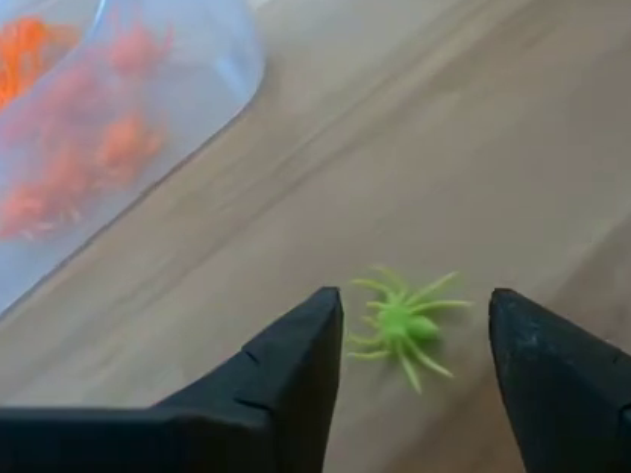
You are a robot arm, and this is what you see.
which farther the surface at <577, 449> or the surface at <65, 361> ... The surface at <65, 361>.
estimated depth of the surface at <399, 372> ... 5.1 inches.
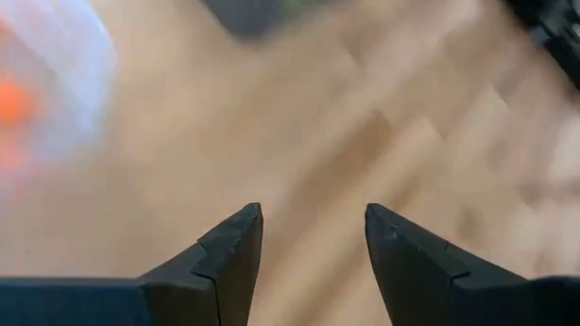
which farther the surface at <188, 200> or the surface at <368, 144> ... The surface at <368, 144>.
estimated depth of the surface at <398, 232> ... 3.2 inches.
